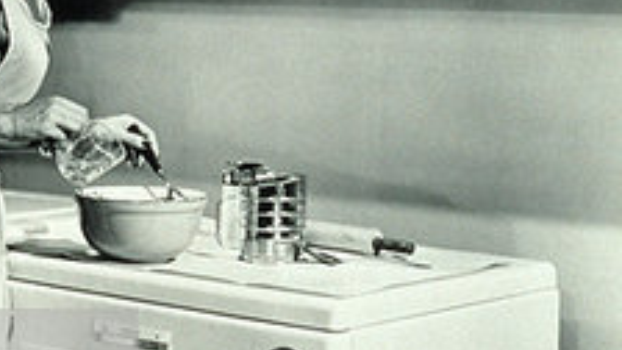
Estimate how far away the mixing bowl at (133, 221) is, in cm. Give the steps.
Endpoints: (76, 202), (206, 202)
Real span ≈ 21.2 cm
Span in the image = 206 − 76 = 130 px
Focal length ≈ 1820 px
Distance = focal length × real span ÷ span in the image = 1820 × 21.2 ÷ 130 = 296.8 cm
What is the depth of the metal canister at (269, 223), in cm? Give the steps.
Endpoints: (273, 172), (273, 263)
Real span ≈ 15.2 cm
Span in the image = 263 − 172 = 91 px
Distance = focal length × real span ÷ span in the image = 1820 × 15.2 ÷ 91 = 304.0 cm
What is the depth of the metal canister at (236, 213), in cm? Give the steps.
Endpoints: (252, 159), (221, 246)
Real span ≈ 15.7 cm
Span in the image = √((252 − 221)² + (246 − 159)²) = 92 px
Distance = focal length × real span ÷ span in the image = 1820 × 15.7 ÷ 92 = 310.6 cm
